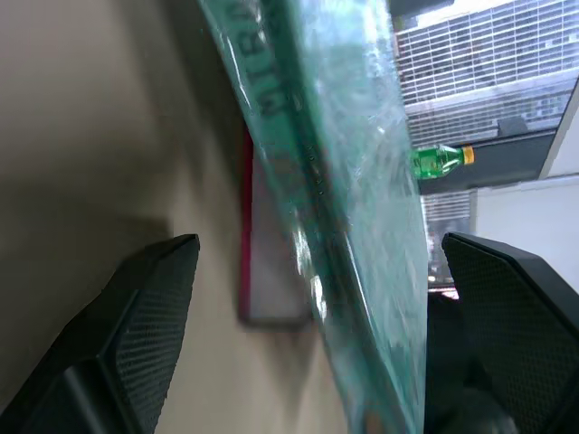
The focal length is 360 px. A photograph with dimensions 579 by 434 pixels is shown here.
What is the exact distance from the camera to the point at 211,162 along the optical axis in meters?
0.117

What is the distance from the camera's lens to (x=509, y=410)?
0.073 meters

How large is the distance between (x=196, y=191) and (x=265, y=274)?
41mm

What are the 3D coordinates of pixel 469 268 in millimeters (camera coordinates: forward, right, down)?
(88, 45, 12)

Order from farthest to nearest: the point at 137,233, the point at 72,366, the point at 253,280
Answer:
the point at 253,280, the point at 137,233, the point at 72,366

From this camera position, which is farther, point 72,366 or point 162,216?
point 162,216

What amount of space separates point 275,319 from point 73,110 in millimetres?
92

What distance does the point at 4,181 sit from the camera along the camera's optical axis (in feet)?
0.202

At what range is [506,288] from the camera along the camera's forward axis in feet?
0.240

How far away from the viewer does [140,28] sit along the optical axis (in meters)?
0.093

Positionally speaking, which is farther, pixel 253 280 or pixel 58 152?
pixel 253 280

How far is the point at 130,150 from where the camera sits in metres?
0.086

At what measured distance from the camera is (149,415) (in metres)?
0.068

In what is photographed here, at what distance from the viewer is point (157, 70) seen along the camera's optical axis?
0.318 ft

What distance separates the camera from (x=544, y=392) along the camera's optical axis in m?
0.063

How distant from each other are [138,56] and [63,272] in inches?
2.26

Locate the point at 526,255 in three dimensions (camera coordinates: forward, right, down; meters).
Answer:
(0.076, 0.051, 0.008)

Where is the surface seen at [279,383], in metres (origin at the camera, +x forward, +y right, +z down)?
(0.154, -0.005, 0.072)

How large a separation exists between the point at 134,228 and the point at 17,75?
0.038 m

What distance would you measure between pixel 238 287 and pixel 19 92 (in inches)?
3.41

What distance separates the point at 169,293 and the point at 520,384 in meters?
0.074

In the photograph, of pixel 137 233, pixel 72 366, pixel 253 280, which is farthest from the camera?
pixel 253 280
